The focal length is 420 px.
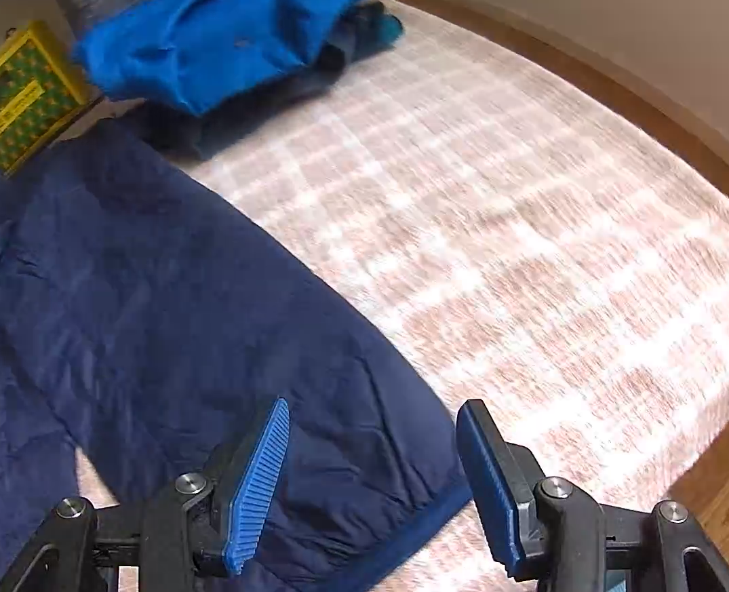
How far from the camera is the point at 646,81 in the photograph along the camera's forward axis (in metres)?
0.61

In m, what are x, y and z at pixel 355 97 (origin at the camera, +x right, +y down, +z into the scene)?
(-0.008, -0.169, 0.331)

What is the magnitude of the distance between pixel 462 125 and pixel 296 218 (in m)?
0.14

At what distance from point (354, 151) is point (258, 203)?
0.256 ft

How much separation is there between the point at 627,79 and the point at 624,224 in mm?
715

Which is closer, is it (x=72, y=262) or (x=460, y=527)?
(x=460, y=527)

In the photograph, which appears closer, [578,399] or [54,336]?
[578,399]

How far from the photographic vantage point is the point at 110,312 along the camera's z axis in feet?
0.83

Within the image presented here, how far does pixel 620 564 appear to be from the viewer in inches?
2.24

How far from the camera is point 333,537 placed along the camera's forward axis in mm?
156

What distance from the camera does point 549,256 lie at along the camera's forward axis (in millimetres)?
210

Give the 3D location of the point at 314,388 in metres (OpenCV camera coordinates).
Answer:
(-0.023, 0.043, 0.193)

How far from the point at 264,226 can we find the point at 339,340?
10.9 centimetres

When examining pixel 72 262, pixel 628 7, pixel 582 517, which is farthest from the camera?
pixel 628 7

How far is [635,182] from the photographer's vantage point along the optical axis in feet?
0.73

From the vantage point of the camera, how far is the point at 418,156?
0.897ft

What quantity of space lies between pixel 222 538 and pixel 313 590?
0.383 feet

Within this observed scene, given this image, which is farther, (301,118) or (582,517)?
(301,118)

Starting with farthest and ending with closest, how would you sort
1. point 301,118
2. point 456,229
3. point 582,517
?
point 301,118 → point 456,229 → point 582,517

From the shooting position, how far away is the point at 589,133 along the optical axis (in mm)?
253

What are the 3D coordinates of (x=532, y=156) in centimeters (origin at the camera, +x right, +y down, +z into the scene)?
(11.1, -9.2, 25.1)

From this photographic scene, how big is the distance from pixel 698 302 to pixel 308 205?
0.804 ft

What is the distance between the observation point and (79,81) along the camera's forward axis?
780mm
